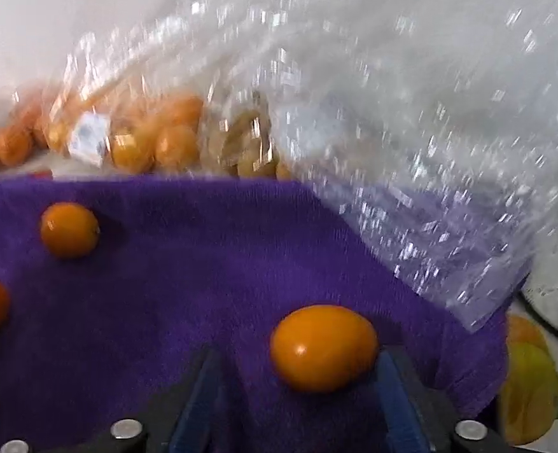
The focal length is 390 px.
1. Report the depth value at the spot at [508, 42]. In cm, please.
12.3 cm
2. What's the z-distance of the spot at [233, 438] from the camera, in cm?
12.6 cm
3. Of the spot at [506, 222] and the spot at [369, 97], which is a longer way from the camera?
The spot at [369, 97]
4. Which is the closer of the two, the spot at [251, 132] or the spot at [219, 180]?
The spot at [219, 180]
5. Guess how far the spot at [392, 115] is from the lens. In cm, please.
17.9 cm
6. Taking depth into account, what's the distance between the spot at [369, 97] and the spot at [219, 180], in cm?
8.6 cm
